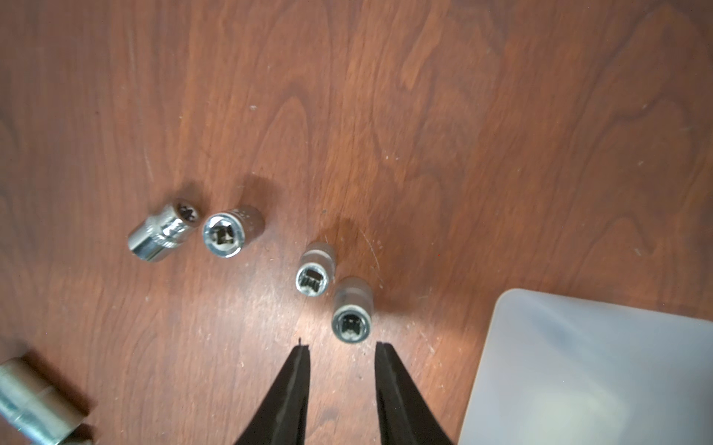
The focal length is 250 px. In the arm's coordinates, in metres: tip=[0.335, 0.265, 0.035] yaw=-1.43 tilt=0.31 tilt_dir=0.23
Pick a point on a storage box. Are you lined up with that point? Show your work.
Storage box: at (578, 366)
Where the gripper would land: (347, 323)
Offset right in the picture ≈ 0.110 m
Offset up in the picture ≈ -0.017 m
Picture right, in the arm's axes = (cos(yaw), sin(yaw)) = (cos(-1.43), sin(-1.43)) = (0.140, -0.990)
Picture up, in the arm's axes = (-sin(yaw), cos(yaw)) = (0.990, 0.140)
Move = offset right × picture right + offset up × picture up = 0.110 × (0.140, -0.990) + (-0.017) × (0.990, 0.140) = (-0.001, -0.111) m
Goal = tip + move = (0.335, 0.265) + (-0.001, -0.111) = (0.334, 0.154) m
Length of the move = √((-0.001)² + (-0.111)²) = 0.111 m
Lined up (within 0.02 m)? 0.111 ≥ 0.02, so no
